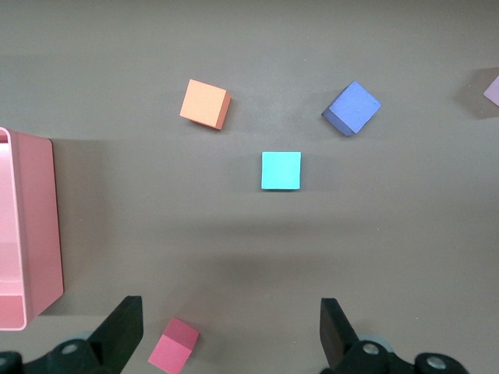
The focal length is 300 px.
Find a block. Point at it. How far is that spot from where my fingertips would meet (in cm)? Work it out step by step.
Where the fingertips would meet: pixel (232, 304), depth ≈ 16.4 cm
Block: pixel (354, 107), depth ≈ 46.4 cm
Forward = object depth − fingertip depth = 46.4 − 16.4 = 30.0 cm
Right of the fingertips ≈ 16.8 cm
Down from the fingertips ≈ -19.1 cm
Distance = √(forward² + right² + down²) = √(30.0² + 16.8² + (-19.1)²) = 39.3 cm
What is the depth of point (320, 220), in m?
0.54
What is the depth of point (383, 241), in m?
0.54
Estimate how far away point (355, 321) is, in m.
0.56
